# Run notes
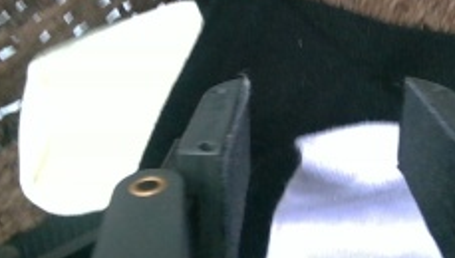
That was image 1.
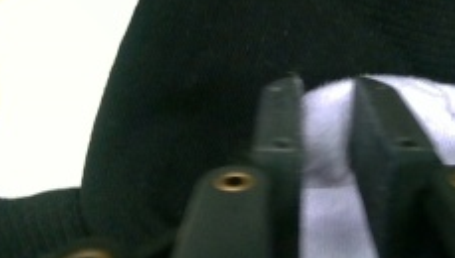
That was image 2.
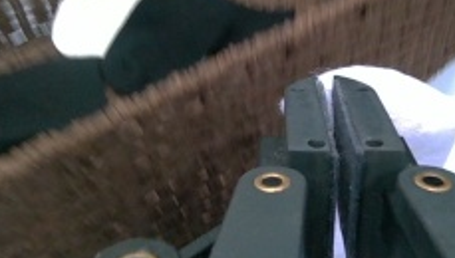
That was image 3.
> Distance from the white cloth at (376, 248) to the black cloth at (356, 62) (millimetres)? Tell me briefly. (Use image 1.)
My estimate is 64 millimeters.
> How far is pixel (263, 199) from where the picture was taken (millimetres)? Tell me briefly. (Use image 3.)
The camera is 67 millimeters from pixel (263, 199).
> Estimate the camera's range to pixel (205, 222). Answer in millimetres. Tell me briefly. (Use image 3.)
I'd say 239 millimeters.
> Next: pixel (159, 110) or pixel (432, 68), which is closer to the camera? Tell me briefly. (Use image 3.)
Pixel (159, 110) is nearer the lens.
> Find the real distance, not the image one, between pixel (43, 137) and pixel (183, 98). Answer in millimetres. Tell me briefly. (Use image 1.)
roughly 61 millimeters
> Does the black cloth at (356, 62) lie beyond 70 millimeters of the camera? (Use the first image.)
Yes.
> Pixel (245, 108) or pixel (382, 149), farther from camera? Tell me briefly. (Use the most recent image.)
Pixel (245, 108) is the farther one.
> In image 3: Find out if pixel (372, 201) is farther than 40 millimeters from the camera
Yes.
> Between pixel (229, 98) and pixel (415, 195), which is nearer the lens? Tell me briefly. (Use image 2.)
Should be pixel (415, 195).
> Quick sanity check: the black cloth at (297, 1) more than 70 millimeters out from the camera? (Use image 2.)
Yes.
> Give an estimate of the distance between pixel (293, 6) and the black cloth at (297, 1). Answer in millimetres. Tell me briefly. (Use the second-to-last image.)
Roughly 2 millimeters.
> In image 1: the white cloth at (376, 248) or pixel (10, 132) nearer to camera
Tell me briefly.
The white cloth at (376, 248) is closer.
